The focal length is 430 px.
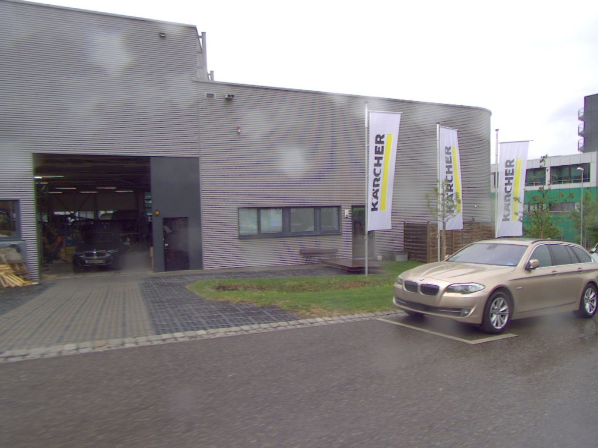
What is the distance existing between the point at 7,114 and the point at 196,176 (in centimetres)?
677

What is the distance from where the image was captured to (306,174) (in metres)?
19.5

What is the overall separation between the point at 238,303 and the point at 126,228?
2149 cm

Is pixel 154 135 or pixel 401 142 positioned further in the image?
pixel 401 142

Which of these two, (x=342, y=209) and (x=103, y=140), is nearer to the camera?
(x=103, y=140)

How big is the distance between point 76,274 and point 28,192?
129 inches

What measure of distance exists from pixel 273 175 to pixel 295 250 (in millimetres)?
3405

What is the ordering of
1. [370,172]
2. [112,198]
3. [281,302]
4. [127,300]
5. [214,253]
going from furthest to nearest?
1. [112,198]
2. [214,253]
3. [370,172]
4. [127,300]
5. [281,302]

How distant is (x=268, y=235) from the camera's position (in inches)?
746

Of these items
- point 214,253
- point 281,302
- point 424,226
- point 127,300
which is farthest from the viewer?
point 424,226

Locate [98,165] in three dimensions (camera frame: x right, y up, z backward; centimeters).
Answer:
(-1031, 290, -2206)

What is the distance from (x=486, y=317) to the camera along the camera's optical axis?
6.42m

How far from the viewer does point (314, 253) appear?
19.7 metres

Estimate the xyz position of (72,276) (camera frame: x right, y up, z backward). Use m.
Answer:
(-8.02, -1.81, -15.16)

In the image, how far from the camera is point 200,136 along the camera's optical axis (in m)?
17.7

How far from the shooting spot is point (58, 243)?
22131 mm

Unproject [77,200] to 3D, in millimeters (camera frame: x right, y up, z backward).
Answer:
(-20766, 2165, -40175)

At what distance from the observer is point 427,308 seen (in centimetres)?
680

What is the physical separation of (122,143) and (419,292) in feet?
44.9

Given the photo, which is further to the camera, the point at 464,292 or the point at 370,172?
the point at 370,172

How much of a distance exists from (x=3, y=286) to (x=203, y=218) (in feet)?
24.9

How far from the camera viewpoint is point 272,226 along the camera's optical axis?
19.2 meters

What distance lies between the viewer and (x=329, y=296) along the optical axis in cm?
885
